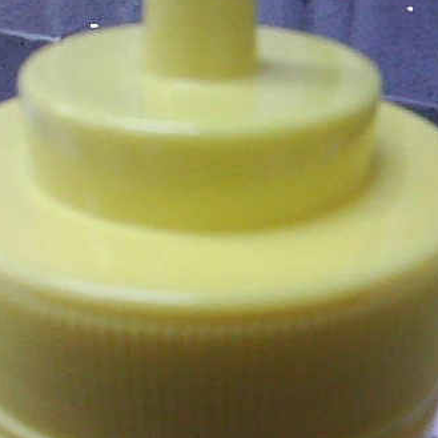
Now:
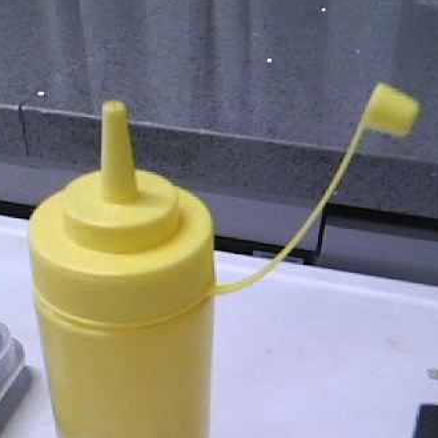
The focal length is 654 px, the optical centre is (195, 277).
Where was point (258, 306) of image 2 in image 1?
hidden
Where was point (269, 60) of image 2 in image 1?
[410, 8]
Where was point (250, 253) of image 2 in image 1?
hidden
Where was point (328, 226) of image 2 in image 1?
out of view
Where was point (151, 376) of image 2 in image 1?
out of view
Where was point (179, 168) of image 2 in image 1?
hidden
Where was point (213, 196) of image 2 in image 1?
hidden
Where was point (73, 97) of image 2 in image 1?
hidden
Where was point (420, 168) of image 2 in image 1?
out of view
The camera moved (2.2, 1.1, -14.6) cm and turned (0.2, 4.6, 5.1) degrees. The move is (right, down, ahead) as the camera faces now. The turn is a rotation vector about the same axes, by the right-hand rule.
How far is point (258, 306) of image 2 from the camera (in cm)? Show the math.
Same point in image 1: hidden, so can't triangulate
Estimated depth: about 44.2 cm
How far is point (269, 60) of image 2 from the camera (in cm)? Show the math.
Same point in image 1: (410, 8)
Lens distortion: small
Without the rotation = (410, 8) rotated by (-0.2, -4.6, -5.1) degrees = (329, 1)
Parallax in x = 329 - 269 = 60 px
Pixels from centre = 329 - 195 = 134 px
Depth = (focal length * move right - pixels from centre * move ahead) / parallax = (654 * 2.2 - 134 * (-14.6)) / 60 = (1438.8 - (-1956.4)) / 60 = 3395.2 / 60 = 56.6 cm
